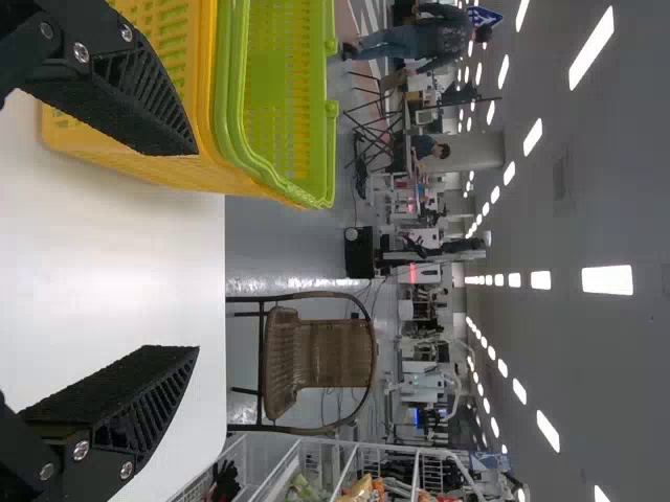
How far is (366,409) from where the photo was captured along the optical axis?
5.809 m

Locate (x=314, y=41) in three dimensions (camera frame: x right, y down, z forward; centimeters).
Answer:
(-3.3, -27.1, 53.4)

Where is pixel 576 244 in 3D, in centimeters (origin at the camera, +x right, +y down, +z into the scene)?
(283.4, -5.3, 491.1)

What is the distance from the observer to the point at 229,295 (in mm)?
2108

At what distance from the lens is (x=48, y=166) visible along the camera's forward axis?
37.6cm

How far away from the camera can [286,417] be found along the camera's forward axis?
2913mm

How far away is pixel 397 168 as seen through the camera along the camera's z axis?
5784 mm

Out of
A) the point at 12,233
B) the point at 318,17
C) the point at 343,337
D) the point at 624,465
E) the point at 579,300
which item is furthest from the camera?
the point at 579,300

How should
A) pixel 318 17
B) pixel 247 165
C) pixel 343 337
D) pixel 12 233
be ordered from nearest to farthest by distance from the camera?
pixel 247 165
pixel 12 233
pixel 318 17
pixel 343 337

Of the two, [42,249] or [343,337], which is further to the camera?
[343,337]

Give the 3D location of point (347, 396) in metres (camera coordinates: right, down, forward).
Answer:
(0.084, 1.687, 4.670)

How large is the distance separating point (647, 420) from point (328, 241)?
3.197 meters

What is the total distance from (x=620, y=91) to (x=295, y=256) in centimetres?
331.8

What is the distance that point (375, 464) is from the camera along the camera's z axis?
4.211 m

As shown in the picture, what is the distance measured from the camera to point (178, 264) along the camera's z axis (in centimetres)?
56.4

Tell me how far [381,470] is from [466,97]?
6334 mm

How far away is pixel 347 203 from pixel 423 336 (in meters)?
4.442

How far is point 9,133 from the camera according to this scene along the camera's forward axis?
1.124ft

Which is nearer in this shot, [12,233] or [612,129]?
[12,233]

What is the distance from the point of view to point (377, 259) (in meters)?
4.860

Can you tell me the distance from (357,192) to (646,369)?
3580 mm

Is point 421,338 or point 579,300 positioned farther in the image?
point 421,338

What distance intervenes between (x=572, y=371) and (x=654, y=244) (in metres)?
2.533
